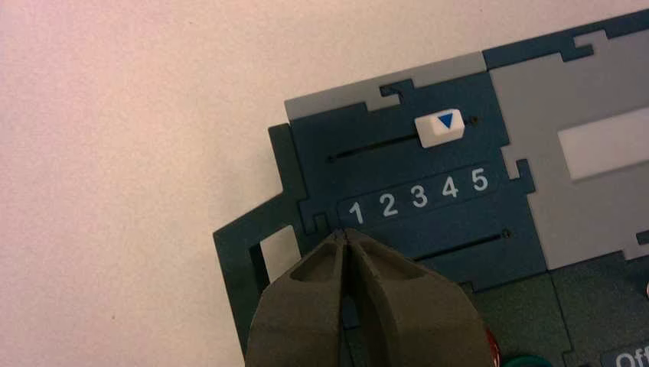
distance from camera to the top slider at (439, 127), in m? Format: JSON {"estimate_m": 0.141}
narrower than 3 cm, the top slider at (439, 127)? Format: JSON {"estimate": true}
